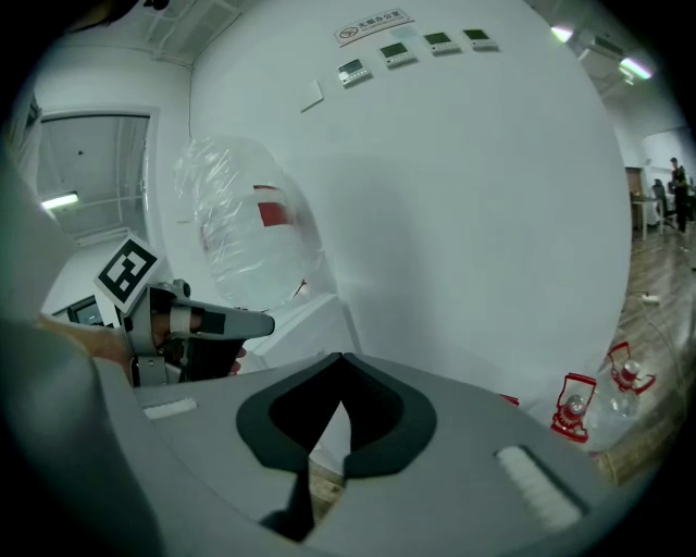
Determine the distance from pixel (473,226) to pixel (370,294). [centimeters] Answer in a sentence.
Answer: The distance separating pixel (473,226) and pixel (370,294) is roughly 31.4 centimeters.
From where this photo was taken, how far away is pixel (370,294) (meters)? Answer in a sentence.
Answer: The range from the camera to pixel (370,294) is 0.466 meters.
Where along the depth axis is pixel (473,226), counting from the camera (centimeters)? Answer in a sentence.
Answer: Pixel (473,226) sits 30.8 centimeters from the camera.
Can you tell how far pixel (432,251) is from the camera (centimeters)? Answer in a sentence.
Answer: From the viewpoint of this photo, pixel (432,251) is 36.4 centimeters away.
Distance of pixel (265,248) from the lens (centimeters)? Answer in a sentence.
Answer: Pixel (265,248) has a depth from the camera of 32.6 centimeters.
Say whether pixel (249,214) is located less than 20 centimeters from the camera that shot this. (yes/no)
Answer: No
